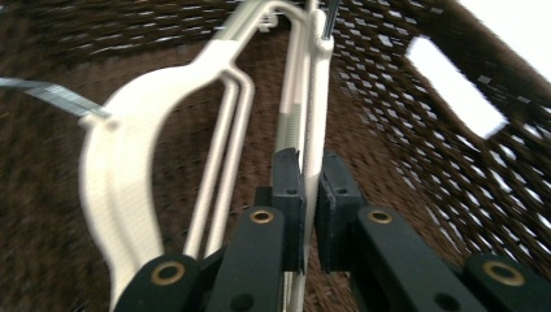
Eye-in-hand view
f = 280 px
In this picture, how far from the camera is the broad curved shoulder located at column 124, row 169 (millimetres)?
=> Approximately 145 millimetres.
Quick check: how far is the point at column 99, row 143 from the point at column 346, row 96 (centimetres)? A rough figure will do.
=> I'd say 21 centimetres.
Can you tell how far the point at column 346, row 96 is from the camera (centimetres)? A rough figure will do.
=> Roughly 27 centimetres from the viewpoint.
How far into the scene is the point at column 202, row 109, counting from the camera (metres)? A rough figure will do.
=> Close to 0.25 metres.
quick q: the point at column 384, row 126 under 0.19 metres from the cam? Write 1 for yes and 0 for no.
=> 0
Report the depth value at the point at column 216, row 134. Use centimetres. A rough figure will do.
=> That's 24 centimetres.
